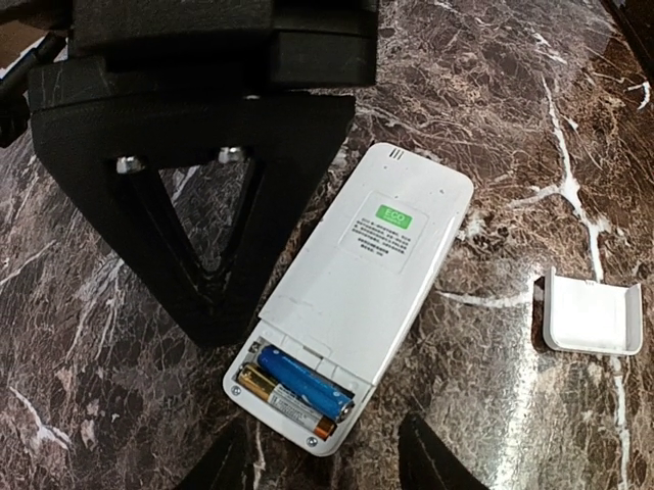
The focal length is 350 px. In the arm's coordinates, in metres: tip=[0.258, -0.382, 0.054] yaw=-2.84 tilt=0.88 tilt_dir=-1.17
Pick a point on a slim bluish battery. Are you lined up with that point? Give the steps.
Slim bluish battery: at (317, 392)
Where the gripper would land if lowered vertically: (335, 426)
Error right in the image ≈ -0.007 m
Error up in the image ≈ 0.013 m
Image right, in the arm's axes = (cos(yaw), sin(yaw)) = (cos(-2.84), sin(-2.84)) = (-0.955, -0.297)
Image up, in the arm's axes = (-sin(yaw), cos(yaw)) = (0.297, -0.955)
Move = error right * image right + error up * image up = -0.007 * (-0.955, -0.297) + 0.013 * (0.297, -0.955) = (0.011, -0.010) m
New position = tip + move = (0.258, -0.382) + (0.011, -0.010) = (0.269, -0.392) m
Distance to move = sqrt(0.011^2 + (-0.010)^2) = 0.015 m
Lined up (within 0.02 m)? 0.015 < 0.02, so yes
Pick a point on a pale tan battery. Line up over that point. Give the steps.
Pale tan battery: at (252, 378)
Where the gripper would land if lowered vertically: (335, 426)
Error right in the image ≈ -0.033 m
Error up in the image ≈ 0.019 m
Image right, in the arm's axes = (cos(yaw), sin(yaw)) = (cos(-2.84), sin(-2.84)) = (-0.955, -0.297)
Image up, in the arm's axes = (-sin(yaw), cos(yaw)) = (0.297, -0.955)
Move = error right * image right + error up * image up = -0.033 * (-0.955, -0.297) + 0.019 * (0.297, -0.955) = (0.037, -0.008) m
New position = tip + move = (0.258, -0.382) + (0.037, -0.008) = (0.295, -0.390) m
Distance to move = sqrt(0.037^2 + (-0.008)^2) = 0.038 m
Lined up to begin with (within 0.02 m)? 0.038 >= 0.02, so no
